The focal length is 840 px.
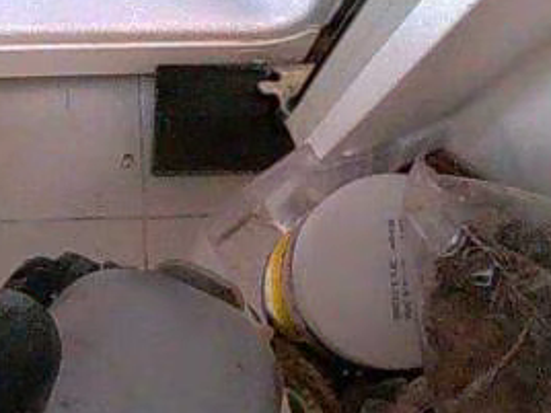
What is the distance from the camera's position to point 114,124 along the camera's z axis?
0.490 metres

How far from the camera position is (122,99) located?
19.25 inches

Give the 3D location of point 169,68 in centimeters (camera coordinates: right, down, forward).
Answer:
(-5.9, -7.6, 46.7)

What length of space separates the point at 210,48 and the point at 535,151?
216 millimetres

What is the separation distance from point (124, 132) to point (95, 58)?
0.050m

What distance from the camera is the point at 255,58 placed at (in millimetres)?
451

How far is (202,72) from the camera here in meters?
0.467

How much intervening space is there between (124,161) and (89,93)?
4.4 centimetres

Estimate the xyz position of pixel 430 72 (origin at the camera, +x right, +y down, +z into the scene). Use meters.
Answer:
(0.044, -0.038, 0.240)

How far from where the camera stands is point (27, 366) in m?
0.095

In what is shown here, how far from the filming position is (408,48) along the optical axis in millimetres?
224

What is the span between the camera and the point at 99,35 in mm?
444

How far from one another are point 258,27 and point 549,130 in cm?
19.9

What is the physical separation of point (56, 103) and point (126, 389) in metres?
0.367

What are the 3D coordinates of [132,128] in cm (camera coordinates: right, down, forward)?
(-8.4, -4.6, 49.1)

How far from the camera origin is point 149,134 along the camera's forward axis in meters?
0.493

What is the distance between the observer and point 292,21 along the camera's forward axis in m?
0.415
